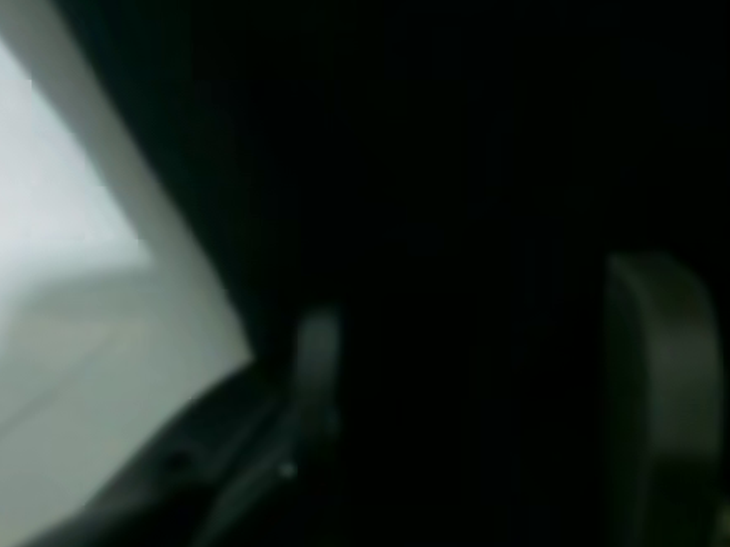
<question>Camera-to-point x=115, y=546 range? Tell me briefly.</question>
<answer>Approximately 2.9 inches.</answer>
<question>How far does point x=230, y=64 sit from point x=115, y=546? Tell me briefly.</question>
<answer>2.5 inches or so.</answer>
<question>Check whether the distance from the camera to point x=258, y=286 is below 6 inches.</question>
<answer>yes</answer>
